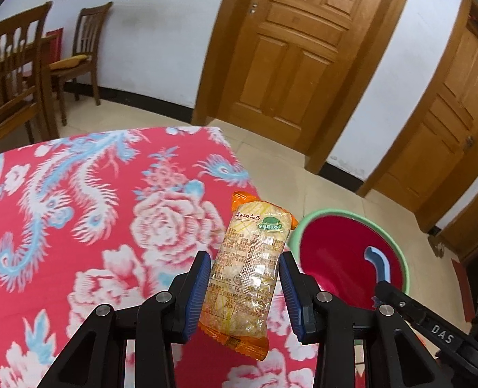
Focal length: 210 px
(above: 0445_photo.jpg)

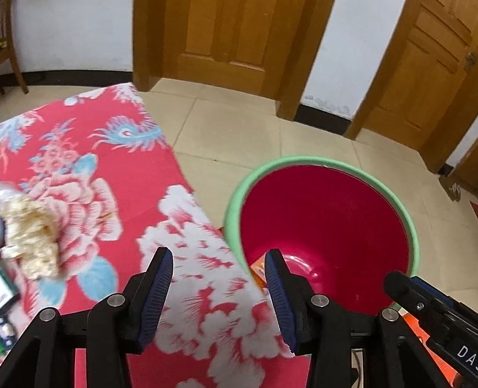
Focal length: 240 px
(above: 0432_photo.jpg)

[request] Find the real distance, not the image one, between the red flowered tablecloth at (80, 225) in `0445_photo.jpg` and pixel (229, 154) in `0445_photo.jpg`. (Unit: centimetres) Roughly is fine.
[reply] roughly 26 centimetres
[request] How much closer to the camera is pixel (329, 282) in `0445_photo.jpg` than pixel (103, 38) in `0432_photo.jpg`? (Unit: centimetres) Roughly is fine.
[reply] 54 centimetres
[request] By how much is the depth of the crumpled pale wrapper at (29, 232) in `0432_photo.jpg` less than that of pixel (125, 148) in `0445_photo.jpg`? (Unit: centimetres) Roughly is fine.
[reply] 19 centimetres
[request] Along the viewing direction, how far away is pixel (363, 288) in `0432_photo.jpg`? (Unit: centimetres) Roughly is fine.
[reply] roughly 33 centimetres
